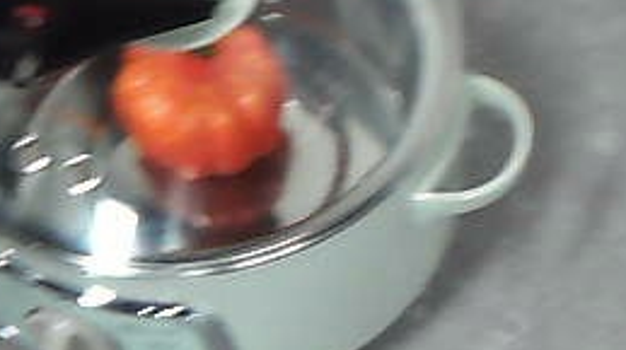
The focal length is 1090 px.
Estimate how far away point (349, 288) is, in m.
0.463
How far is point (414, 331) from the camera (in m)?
0.552
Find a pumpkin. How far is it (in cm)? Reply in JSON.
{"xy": [199, 102], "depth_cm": 49.3}
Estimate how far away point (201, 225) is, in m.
0.543
